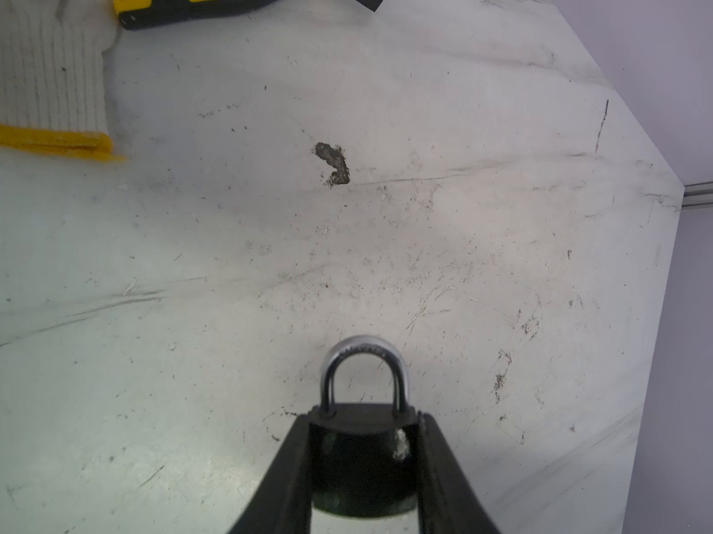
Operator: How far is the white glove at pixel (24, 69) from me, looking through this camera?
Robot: The depth is 5.4 in.
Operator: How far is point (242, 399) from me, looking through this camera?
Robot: The depth is 7.5 in.
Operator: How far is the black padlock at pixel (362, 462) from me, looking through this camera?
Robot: The depth is 3.3 in.
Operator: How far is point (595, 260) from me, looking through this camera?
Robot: The depth is 14.6 in.
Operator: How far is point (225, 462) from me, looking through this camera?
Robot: The depth is 7.4 in.
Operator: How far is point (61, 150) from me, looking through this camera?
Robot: The depth is 5.7 in.
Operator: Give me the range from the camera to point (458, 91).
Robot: 10.2 in or so.
